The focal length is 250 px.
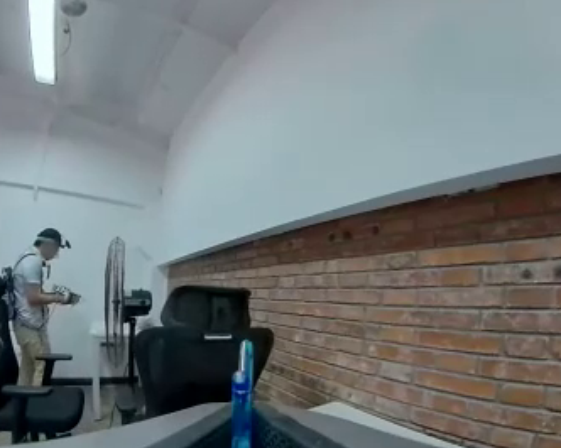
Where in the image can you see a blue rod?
[239, 437]

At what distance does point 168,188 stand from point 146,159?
58.8cm

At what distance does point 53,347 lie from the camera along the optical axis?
1.88m

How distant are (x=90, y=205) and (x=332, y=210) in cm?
285.1

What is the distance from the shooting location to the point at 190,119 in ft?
8.87

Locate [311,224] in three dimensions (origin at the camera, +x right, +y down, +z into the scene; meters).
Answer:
(0.126, -0.001, 1.052)

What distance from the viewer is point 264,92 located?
4.798 feet

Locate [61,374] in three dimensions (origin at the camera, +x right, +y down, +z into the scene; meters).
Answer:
(-2.327, 1.494, 1.836)

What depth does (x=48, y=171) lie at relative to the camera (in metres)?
2.30

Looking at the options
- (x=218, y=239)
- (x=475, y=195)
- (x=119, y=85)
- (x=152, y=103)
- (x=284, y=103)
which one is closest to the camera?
(x=475, y=195)

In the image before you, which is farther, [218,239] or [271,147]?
[218,239]

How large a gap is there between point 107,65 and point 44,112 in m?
1.15

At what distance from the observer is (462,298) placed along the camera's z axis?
619 millimetres

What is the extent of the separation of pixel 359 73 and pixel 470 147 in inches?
20.53

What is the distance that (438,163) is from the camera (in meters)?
0.64

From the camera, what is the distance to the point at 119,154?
9.392 ft

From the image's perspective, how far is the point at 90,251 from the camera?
2.42 metres

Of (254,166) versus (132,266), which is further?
(132,266)
